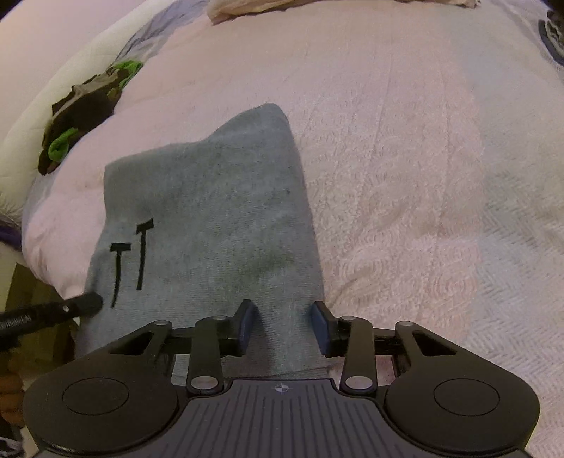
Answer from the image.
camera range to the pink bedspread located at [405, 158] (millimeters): 189
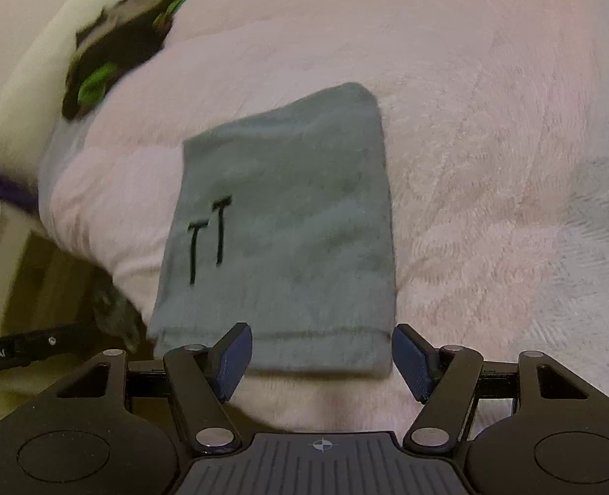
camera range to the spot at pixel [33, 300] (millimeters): 954
